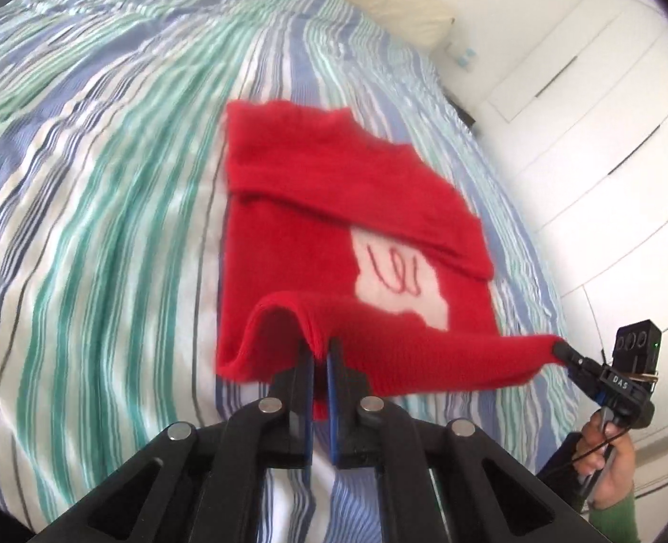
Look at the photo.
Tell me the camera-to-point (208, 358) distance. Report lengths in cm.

15.3 cm.

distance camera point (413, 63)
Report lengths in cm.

112.2 cm.

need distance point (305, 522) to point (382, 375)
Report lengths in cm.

10.3 cm.

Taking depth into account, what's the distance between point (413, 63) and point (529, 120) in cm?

85.0 cm.

